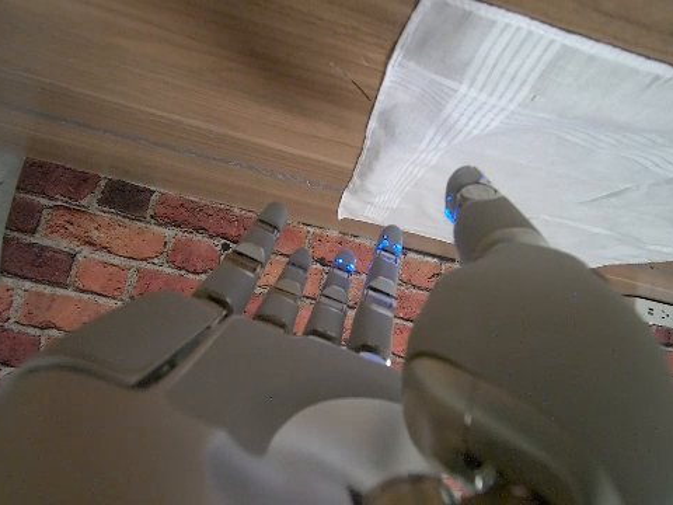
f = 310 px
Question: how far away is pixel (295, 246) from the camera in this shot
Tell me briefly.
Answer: That's 63.6 cm.

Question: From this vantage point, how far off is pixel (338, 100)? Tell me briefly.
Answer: Its depth is about 21.2 cm.

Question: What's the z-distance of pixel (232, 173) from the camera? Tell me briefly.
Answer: Around 41.9 cm.

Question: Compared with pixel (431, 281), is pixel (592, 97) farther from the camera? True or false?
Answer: false

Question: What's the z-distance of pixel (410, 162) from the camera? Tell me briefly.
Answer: Roughly 26.9 cm from the viewpoint.

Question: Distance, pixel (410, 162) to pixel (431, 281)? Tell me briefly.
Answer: Approximately 45.2 cm.

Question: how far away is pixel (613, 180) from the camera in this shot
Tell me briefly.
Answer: Roughly 22.9 cm from the viewpoint.

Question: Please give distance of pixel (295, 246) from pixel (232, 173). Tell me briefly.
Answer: Estimated: 23.9 cm.

